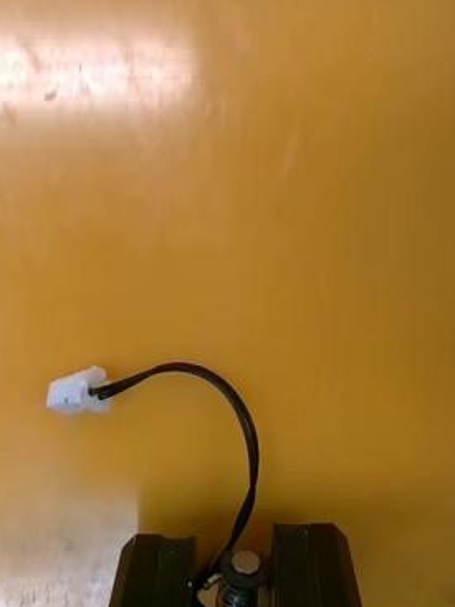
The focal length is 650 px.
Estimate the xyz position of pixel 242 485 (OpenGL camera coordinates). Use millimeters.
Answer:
(2, -28, -104)

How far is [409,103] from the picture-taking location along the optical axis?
86 millimetres

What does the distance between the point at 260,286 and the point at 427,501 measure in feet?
0.14

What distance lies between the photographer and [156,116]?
87mm

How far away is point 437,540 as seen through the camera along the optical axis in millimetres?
106

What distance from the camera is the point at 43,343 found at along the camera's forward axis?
0.10 metres

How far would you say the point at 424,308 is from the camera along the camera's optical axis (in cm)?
9.4

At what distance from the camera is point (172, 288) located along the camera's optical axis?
0.10 metres

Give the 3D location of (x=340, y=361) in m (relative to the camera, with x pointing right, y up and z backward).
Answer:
(0.017, -0.008, -0.097)

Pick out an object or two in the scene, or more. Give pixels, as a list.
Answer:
- black cable (245,417)

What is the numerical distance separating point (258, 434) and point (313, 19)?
0.199ft

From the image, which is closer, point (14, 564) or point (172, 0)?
point (172, 0)

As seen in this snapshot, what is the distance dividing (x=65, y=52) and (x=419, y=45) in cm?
4.8

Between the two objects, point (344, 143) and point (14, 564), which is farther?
point (14, 564)

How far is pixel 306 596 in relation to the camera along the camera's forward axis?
8.8cm

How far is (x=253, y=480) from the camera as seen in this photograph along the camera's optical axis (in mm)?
104
